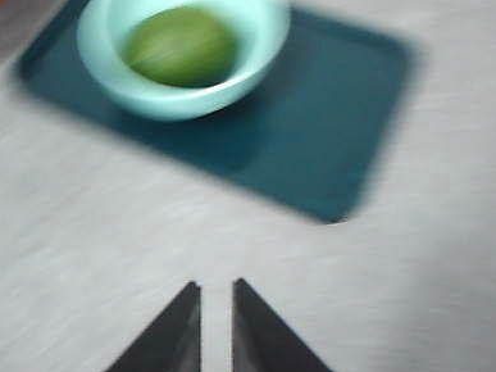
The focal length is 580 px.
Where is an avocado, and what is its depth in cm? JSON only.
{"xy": [181, 46], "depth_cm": 36.6}
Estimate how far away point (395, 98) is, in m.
0.406
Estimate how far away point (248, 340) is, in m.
0.095
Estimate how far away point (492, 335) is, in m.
0.328
